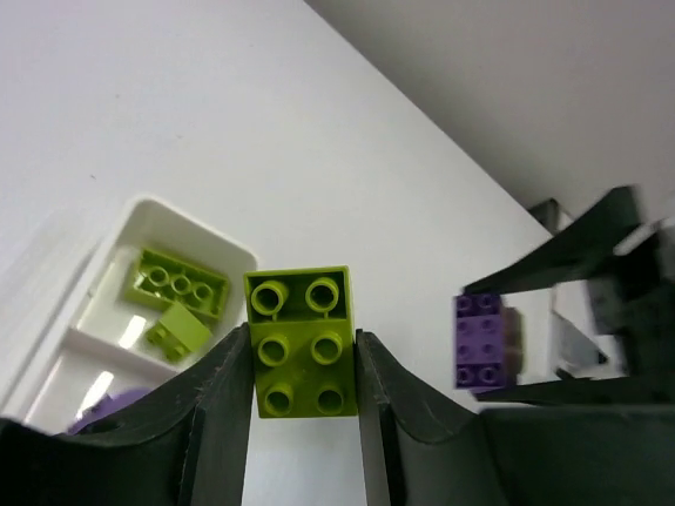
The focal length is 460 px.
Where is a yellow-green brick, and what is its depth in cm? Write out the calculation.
Position in the image: (302, 308)
Edge pixels: (296, 271), (307, 417)
Size in the image = √((307 − 296)² + (417 − 271)²) = 146 px
Real size ≈ 4.5 cm
Distance from the camera = focal length × real size / size in the image = 460 × 4.5 / 146 = 14.2 cm
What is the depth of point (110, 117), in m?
0.354
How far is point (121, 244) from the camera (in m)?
0.315
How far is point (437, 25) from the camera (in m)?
0.568
